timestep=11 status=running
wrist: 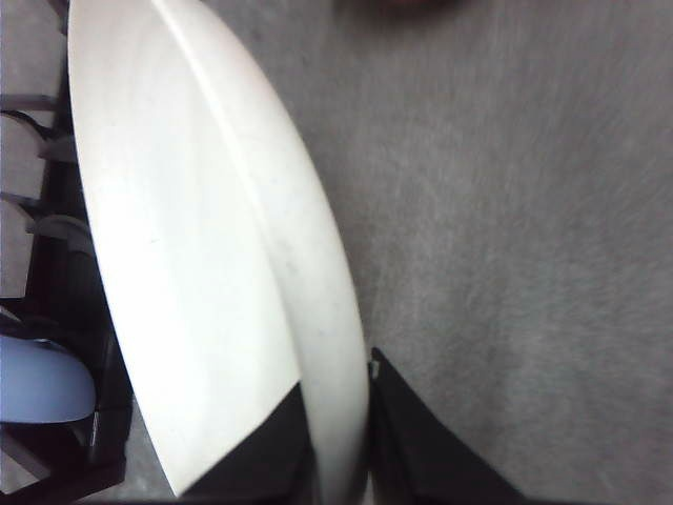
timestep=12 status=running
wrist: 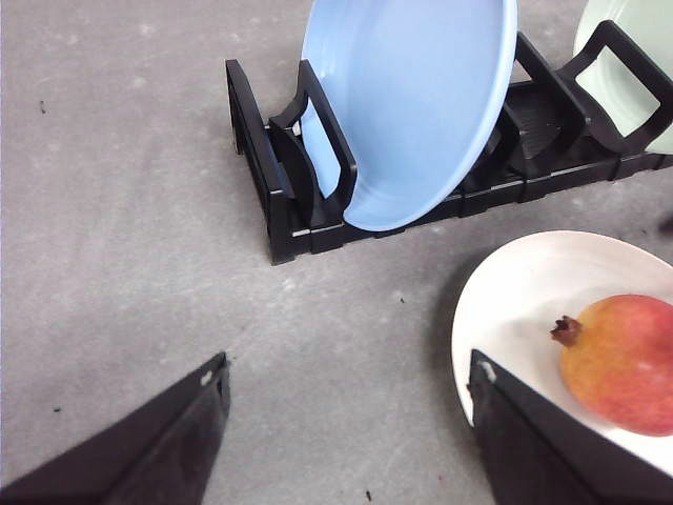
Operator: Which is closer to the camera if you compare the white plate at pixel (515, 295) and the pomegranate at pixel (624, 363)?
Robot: The pomegranate
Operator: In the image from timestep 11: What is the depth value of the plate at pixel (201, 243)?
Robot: 0.199 m
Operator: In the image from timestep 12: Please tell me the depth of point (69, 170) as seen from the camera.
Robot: 0.361 m
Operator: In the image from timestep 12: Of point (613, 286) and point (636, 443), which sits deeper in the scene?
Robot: Point (613, 286)
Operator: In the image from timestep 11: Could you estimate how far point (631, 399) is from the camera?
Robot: 0.177 m
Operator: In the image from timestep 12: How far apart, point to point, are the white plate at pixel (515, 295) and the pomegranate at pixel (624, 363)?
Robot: 0.092 m
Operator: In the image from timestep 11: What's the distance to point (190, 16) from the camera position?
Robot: 0.079 m
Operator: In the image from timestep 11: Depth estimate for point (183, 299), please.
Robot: 0.219 m
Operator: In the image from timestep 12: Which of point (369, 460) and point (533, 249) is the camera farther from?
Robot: Point (533, 249)
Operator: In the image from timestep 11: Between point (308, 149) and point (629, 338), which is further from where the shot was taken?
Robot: Point (308, 149)
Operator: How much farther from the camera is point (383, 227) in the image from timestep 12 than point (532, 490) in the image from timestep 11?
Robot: 0.110 m
